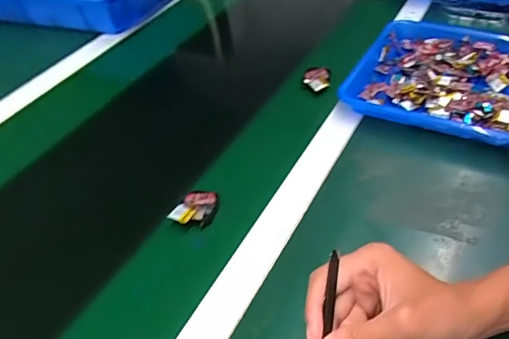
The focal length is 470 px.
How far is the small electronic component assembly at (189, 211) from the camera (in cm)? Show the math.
Edge pixels: (168, 213), (216, 213)
True size ≈ 5.0 cm
Apparent size = 216 - 168 = 48 px
Distance = focal length * true size / apparent size = 470 * 5.0 / 48 = 49.0 cm
